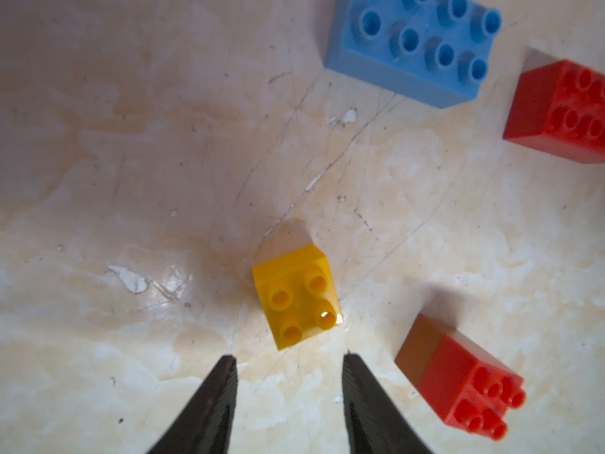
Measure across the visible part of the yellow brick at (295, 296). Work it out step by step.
Physical size ≈ 3.1 cm
Opposite edges: (263, 309), (333, 283)
Size in pixels = √((333 - 263)² + (309 - 283)²) = 75 px
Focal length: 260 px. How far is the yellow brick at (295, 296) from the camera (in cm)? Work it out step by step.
Depth = focal length × physical size / size in pixels = 260 × 3.1 / 75 = 10.7 cm
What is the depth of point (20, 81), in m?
0.090
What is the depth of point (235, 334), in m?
0.125
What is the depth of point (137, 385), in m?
0.120
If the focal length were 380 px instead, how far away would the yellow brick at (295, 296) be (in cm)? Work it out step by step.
Depth = focal length × physical size / size in pixels = 380 × 3.1 / 75 = 15.7 cm
